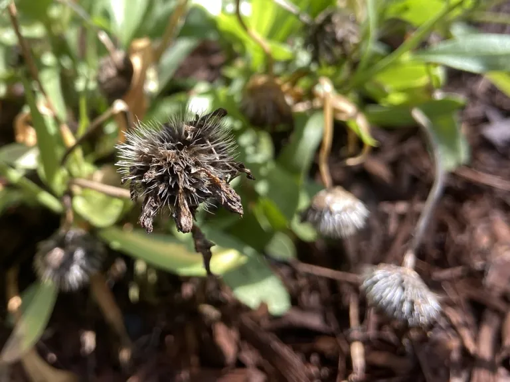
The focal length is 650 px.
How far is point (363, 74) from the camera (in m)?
0.205
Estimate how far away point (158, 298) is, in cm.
21.2
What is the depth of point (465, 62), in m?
0.192
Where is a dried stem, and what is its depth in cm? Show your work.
Position in the image: (433, 191)
Edge pixels: (413, 266), (429, 119)
Size in pixels = sqrt((429 - 413)**2 + (266 - 119)**2) = 148 px
Real size ~ 4.4 cm
Distance from the camera = focal length * real size / size in pixels = 650 * 4.4 / 148 = 19.3 cm
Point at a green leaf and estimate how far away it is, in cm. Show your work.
Position in the image: (170, 252)
Edge pixels: (100, 236), (242, 264)
Size in pixels = sqrt((242 - 100)**2 + (264 - 236)**2) = 145 px
Real size ~ 4.2 cm
Distance from the camera = focal length * real size / size in pixels = 650 * 4.2 / 145 = 18.8 cm
